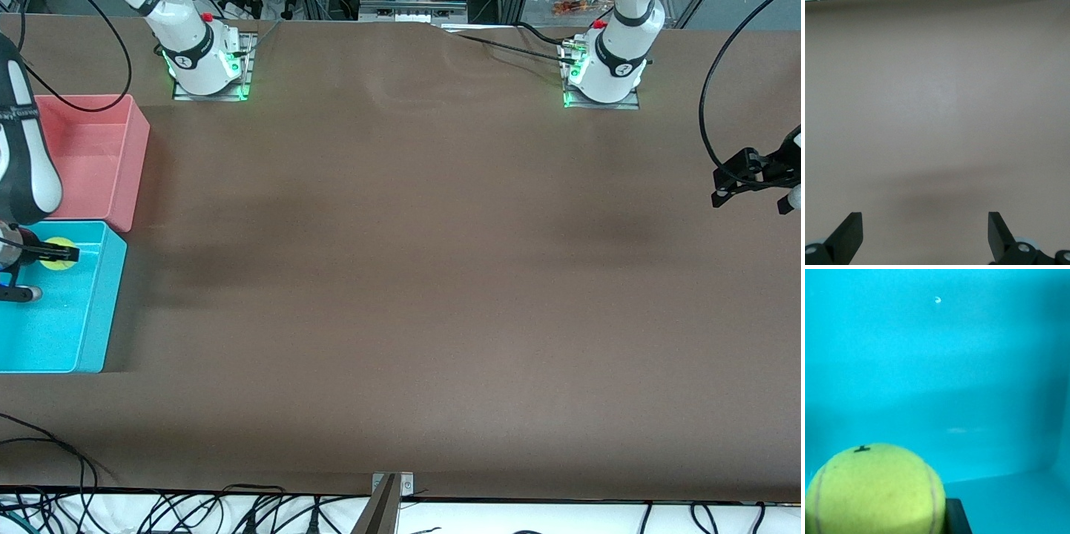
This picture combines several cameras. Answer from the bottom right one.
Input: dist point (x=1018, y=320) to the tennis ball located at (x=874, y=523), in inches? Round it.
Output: 7
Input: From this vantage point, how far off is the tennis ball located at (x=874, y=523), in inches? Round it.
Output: 5
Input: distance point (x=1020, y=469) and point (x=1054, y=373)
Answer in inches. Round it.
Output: 3
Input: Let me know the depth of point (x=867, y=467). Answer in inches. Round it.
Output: 5
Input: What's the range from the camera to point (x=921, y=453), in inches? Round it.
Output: 11
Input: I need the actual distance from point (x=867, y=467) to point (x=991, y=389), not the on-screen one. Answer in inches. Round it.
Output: 6
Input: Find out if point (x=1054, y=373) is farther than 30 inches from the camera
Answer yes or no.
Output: no
